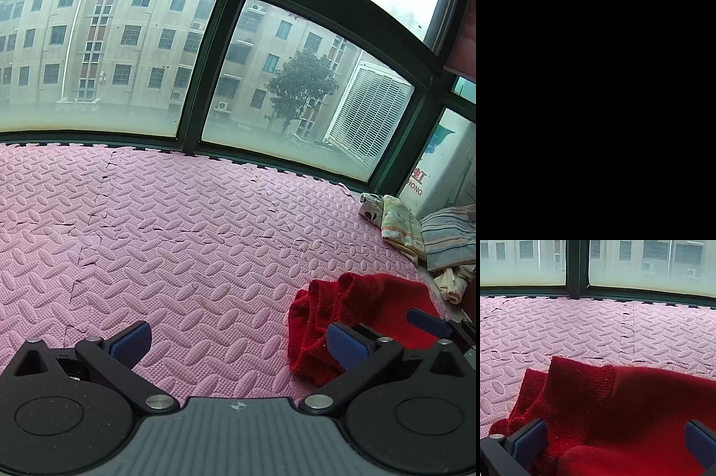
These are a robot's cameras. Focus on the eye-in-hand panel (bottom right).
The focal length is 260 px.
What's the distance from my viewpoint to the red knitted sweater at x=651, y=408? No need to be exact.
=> The camera is 0.18 m from the red knitted sweater at x=651, y=408.
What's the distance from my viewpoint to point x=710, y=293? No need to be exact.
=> The camera is 0.63 m from point x=710, y=293.
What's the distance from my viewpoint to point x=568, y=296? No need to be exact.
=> The camera is 0.64 m from point x=568, y=296.
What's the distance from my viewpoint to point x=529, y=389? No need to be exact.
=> The camera is 0.19 m from point x=529, y=389.
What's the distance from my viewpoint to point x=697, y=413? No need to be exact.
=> The camera is 0.18 m from point x=697, y=413.
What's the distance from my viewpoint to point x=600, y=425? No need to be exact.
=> The camera is 0.17 m from point x=600, y=425.
